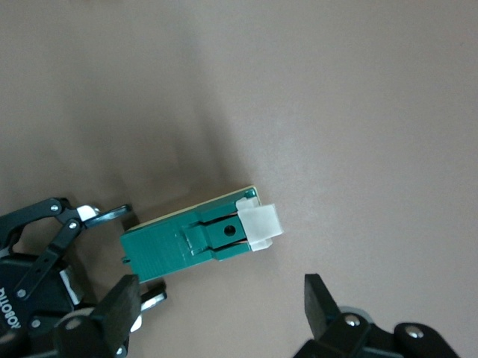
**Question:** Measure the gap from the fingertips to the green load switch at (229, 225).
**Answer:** approximately 6.7 centimeters

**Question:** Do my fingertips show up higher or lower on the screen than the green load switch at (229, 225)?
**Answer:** lower

